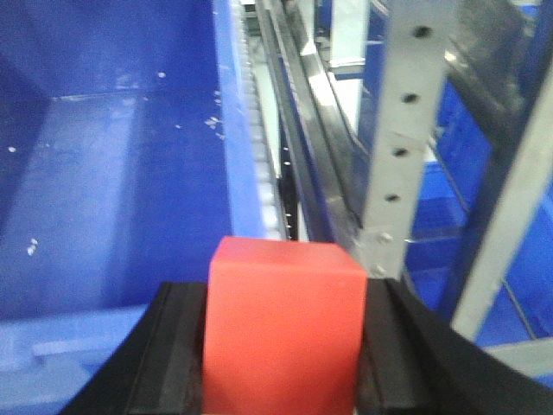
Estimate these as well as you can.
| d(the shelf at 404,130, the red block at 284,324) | 10.8 inches |
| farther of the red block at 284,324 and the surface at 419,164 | The surface at 419,164 |
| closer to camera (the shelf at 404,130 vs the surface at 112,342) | The surface at 112,342 |
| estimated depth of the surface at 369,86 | 12.8 inches |
